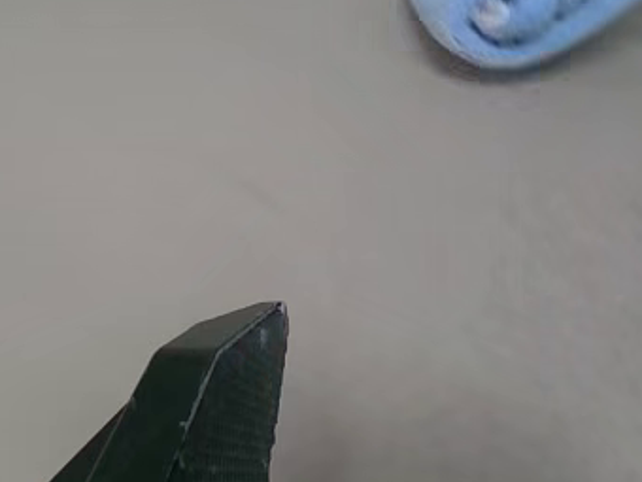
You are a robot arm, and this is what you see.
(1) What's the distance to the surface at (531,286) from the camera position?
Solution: 22.3 centimeters
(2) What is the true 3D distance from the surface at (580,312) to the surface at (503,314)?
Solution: 2.4 centimeters
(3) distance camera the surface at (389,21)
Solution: 37.9 centimeters
